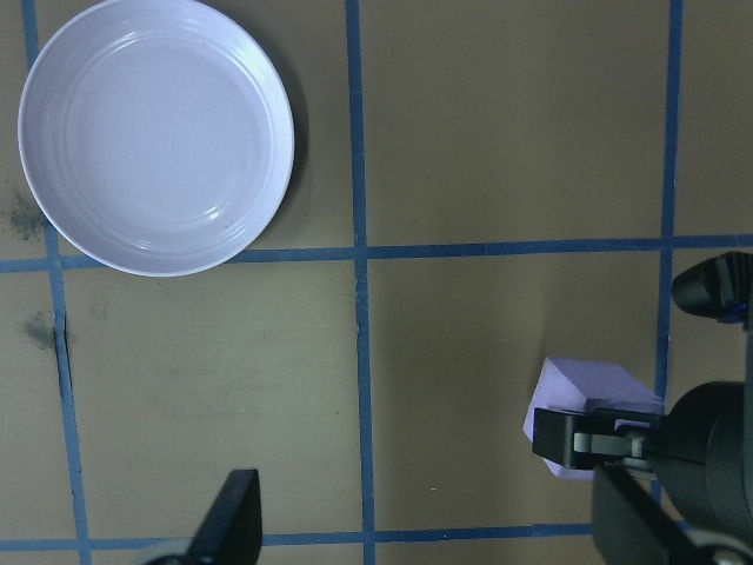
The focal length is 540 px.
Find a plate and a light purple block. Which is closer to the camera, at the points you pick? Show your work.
Plate: pixel (155, 120), depth: about 40.7 cm
Light purple block: pixel (571, 383), depth: about 36.6 cm
Comparison: 36.6 < 40.7
Closer to the camera: light purple block
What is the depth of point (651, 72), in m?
0.407
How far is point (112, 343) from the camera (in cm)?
43.2
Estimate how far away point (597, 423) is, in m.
0.324
